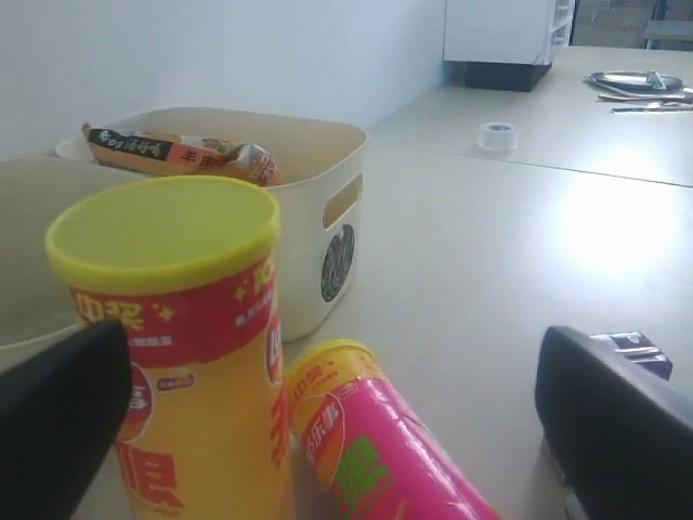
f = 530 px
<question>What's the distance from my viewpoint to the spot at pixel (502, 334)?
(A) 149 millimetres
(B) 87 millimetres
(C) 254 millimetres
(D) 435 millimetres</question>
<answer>(D) 435 millimetres</answer>
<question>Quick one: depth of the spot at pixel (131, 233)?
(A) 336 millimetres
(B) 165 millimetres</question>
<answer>(B) 165 millimetres</answer>
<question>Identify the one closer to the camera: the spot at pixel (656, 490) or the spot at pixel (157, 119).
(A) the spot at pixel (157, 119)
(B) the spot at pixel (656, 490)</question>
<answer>(B) the spot at pixel (656, 490)</answer>
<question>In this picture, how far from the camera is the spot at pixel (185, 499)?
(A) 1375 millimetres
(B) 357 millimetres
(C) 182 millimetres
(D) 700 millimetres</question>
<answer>(C) 182 millimetres</answer>
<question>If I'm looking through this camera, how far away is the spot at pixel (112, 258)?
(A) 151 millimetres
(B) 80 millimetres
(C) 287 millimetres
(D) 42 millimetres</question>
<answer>(A) 151 millimetres</answer>
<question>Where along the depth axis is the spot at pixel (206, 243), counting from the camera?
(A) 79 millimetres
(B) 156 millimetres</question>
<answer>(B) 156 millimetres</answer>
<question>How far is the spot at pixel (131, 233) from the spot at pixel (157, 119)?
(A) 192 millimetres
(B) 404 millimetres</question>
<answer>(B) 404 millimetres</answer>
